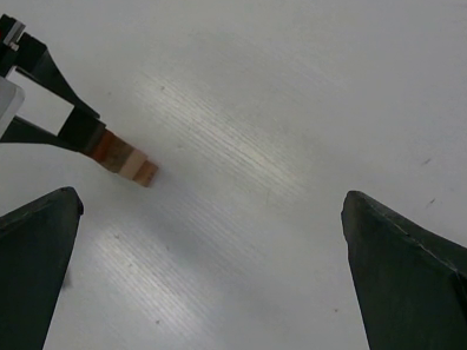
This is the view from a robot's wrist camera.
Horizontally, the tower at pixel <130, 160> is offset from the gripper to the left.
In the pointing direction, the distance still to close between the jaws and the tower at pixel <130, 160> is 18.4 centimeters.
